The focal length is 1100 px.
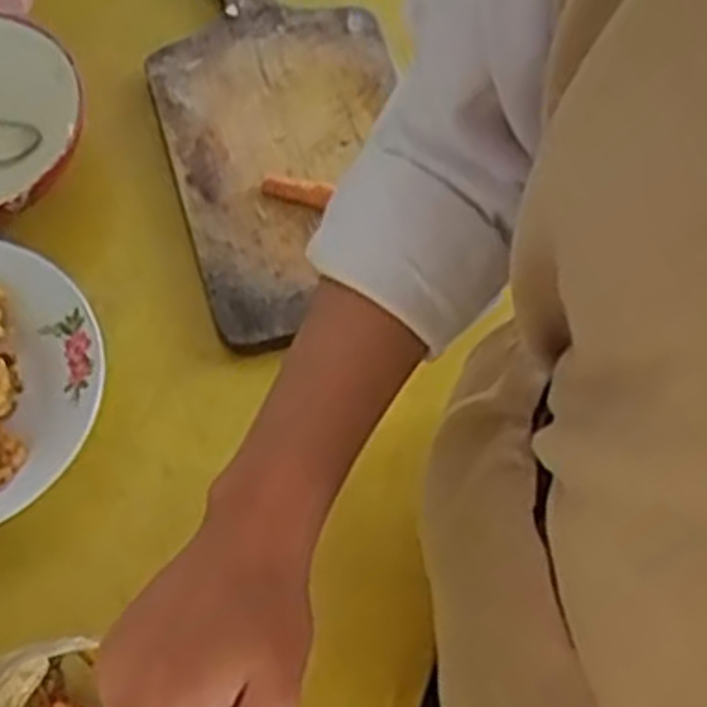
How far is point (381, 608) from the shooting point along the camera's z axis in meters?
0.574

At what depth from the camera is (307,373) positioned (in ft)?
1.401

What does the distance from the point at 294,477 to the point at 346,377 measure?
4.6 centimetres

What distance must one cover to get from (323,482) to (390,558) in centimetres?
19.2

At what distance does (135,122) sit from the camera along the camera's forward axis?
2.567 ft

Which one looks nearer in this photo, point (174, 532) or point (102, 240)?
point (174, 532)

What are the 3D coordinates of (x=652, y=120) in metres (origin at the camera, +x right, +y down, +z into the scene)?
(0.073, -0.057, 0.282)

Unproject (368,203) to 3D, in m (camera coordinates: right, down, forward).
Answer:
(0.006, -0.060, 0.450)

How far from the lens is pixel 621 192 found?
0.963 feet

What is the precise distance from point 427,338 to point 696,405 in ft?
0.567

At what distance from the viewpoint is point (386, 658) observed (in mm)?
566

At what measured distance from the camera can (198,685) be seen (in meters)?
0.349

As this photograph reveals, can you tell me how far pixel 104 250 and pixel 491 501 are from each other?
14.61 inches

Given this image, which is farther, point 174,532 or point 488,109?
point 174,532

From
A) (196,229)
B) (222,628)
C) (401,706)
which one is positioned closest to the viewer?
(222,628)

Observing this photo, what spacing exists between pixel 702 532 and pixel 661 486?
1.9 cm

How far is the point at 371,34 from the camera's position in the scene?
780 millimetres

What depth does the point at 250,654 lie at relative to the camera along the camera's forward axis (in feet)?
1.177

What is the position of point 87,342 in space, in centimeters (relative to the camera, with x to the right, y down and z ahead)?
(-15.4, -0.7, 63.1)

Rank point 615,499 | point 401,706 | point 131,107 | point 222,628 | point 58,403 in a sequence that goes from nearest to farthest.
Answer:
point 615,499 → point 222,628 → point 401,706 → point 58,403 → point 131,107

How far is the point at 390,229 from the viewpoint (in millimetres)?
439

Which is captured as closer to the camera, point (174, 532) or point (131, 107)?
point (174, 532)
